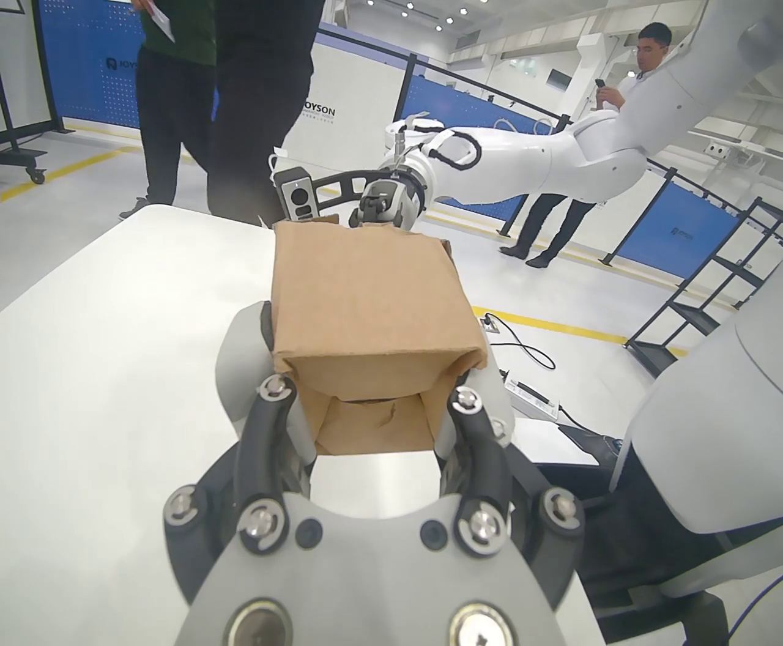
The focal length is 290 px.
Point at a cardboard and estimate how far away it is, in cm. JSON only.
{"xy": [376, 326], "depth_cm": 10.1}
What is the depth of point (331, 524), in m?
0.060
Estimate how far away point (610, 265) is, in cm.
339.8
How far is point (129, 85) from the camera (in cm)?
221.6
